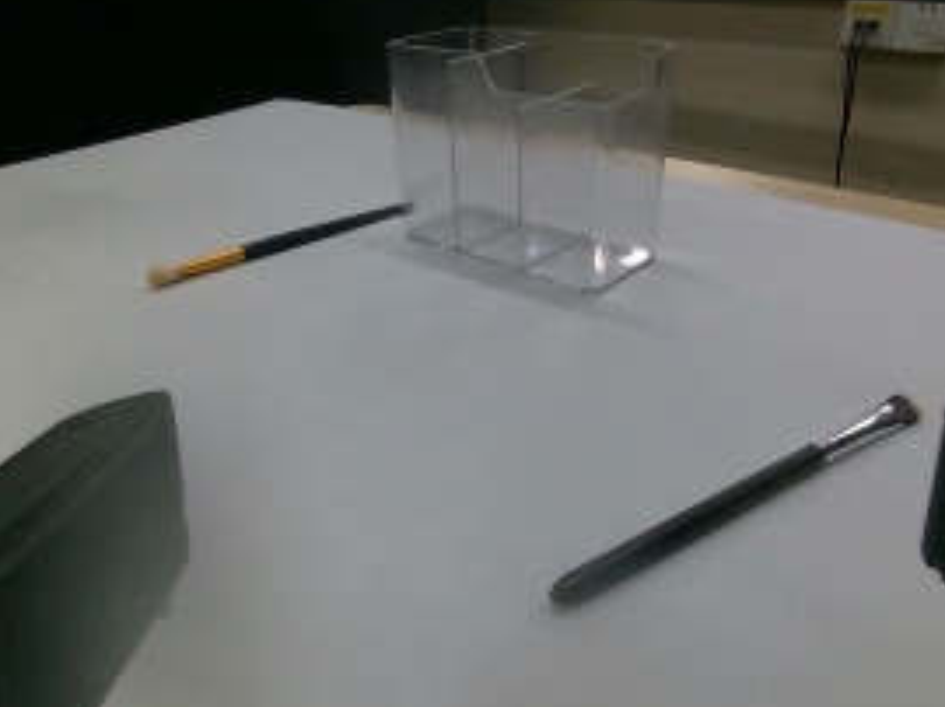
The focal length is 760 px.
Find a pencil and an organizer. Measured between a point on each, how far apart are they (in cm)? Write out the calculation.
Pencil: at (166, 274), depth ≈ 37.1 cm
Organizer: at (530, 110), depth ≈ 32.2 cm
Offset across the image ≈ 18.6 cm
Depth offset = 37.1 - 32.2 = 4.9 cm
Total distance = √(offset across the image² + depth offset²) = √(18.6² + 4.9²) = 19.2 cm
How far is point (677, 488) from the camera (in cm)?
23.1
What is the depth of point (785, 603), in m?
0.19
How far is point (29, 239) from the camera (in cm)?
43.4
